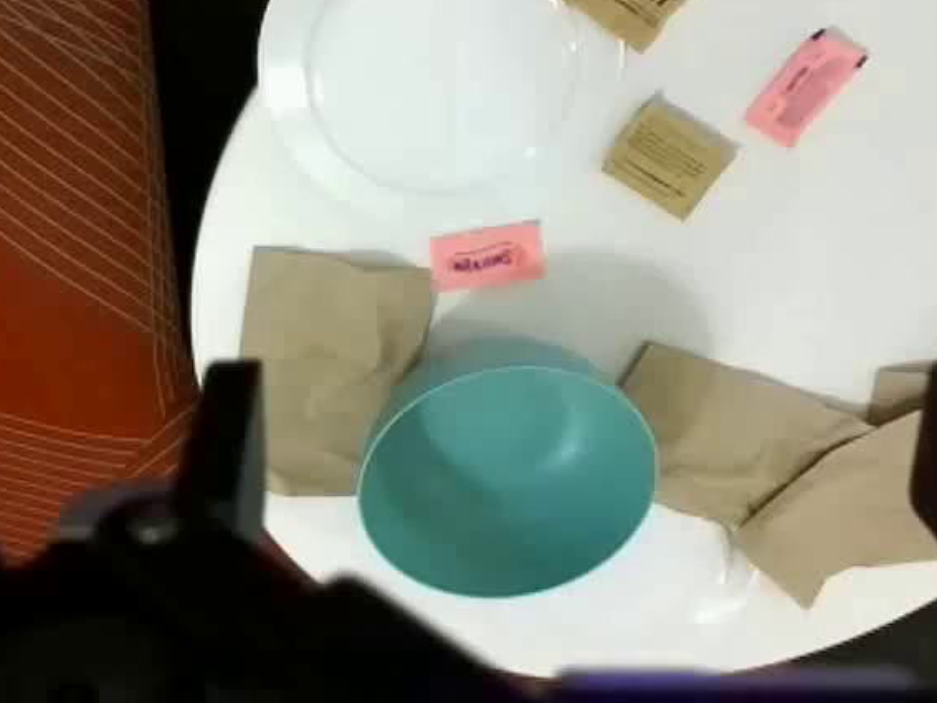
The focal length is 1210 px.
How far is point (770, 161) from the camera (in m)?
0.667
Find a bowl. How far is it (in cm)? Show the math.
Pixel: (508, 478)
Edge pixels: (374, 430), (646, 512)
Size in pixels = √((646 - 374)² + (512 - 430)²) = 284 px
Actual size ≈ 16.3 cm
Depth = focal length × actual size / size in pixels = 1210 × 16.3 / 284 = 69.4 cm
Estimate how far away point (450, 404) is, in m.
0.728
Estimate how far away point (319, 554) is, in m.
0.785
